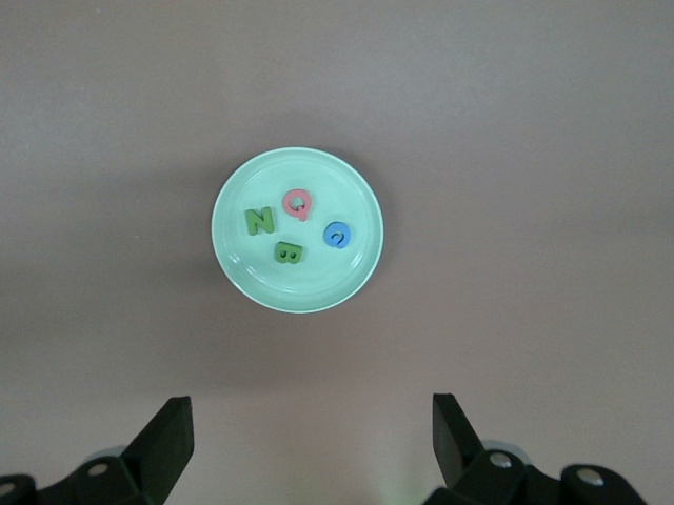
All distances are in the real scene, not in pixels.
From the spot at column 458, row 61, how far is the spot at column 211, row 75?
27.0 centimeters
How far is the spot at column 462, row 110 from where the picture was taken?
45.6 centimeters
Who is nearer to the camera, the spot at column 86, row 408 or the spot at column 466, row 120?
the spot at column 466, row 120
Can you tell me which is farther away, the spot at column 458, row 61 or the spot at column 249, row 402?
the spot at column 249, row 402
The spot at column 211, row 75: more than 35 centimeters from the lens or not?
yes
